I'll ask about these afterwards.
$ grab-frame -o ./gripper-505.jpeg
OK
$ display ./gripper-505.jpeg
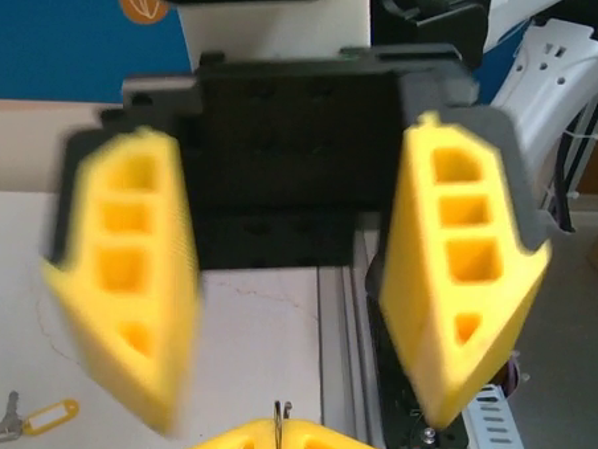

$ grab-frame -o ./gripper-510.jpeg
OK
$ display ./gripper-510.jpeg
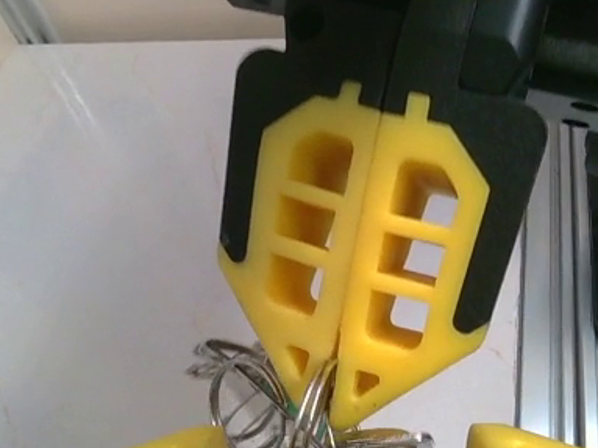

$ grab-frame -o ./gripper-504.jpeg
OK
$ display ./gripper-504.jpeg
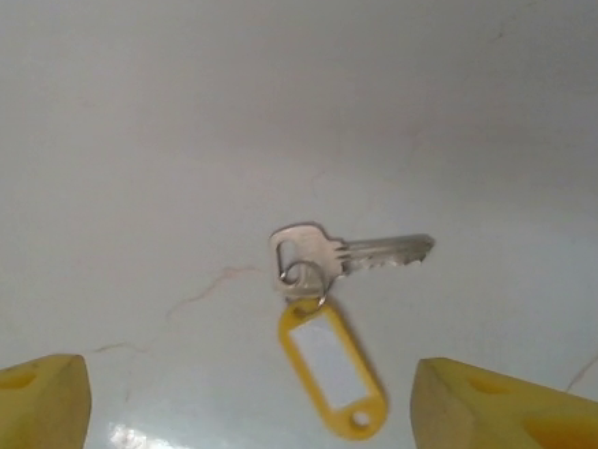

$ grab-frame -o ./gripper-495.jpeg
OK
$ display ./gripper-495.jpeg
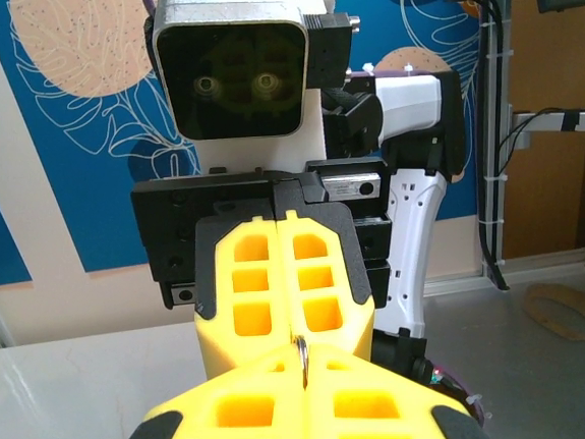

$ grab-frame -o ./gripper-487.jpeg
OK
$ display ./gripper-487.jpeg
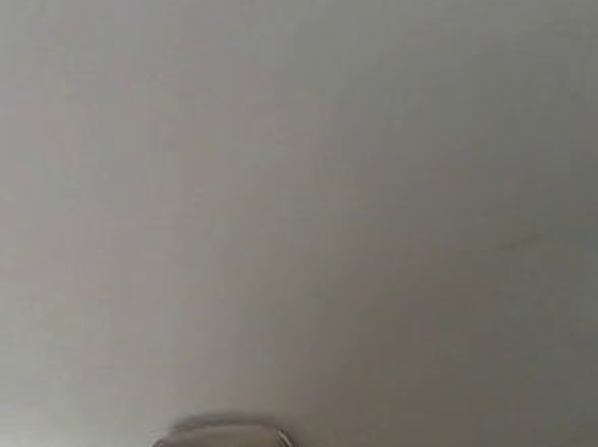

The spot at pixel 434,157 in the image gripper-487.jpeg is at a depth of 10cm.
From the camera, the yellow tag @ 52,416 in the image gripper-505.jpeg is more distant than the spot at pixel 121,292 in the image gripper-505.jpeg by 34cm.
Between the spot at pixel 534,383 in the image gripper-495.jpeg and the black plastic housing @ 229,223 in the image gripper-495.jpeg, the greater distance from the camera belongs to the spot at pixel 534,383 in the image gripper-495.jpeg.
